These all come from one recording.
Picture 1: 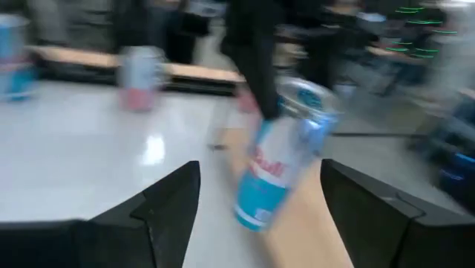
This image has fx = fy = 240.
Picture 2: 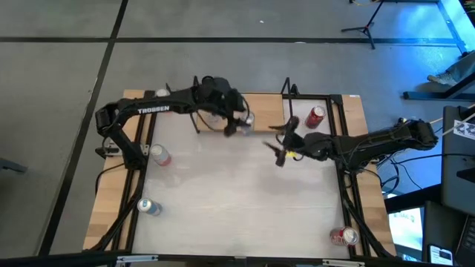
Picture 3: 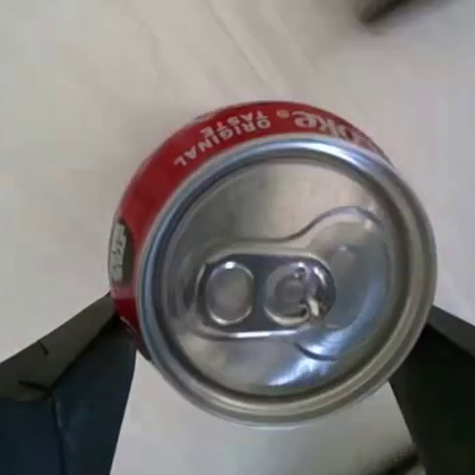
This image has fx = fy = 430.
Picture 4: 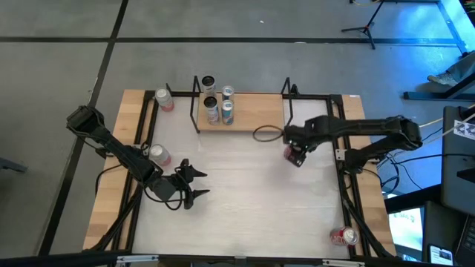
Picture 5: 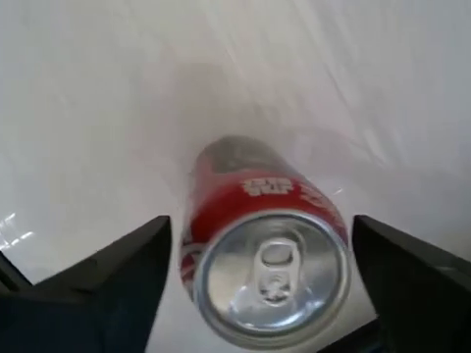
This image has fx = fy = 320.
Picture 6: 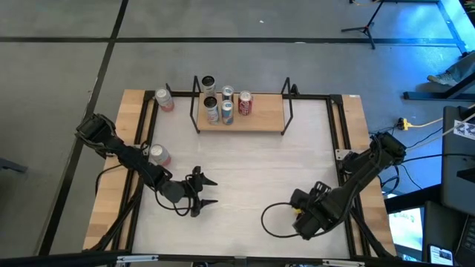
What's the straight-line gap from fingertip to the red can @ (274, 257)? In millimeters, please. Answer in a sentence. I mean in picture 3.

The separation between the fingertips and the red can @ (274, 257) measures 40 mm.

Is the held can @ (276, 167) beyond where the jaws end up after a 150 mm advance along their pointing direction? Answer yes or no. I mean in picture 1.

No

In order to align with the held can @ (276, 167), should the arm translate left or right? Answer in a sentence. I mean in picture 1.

For alignment with the held can @ (276, 167), the direction of travel is right.

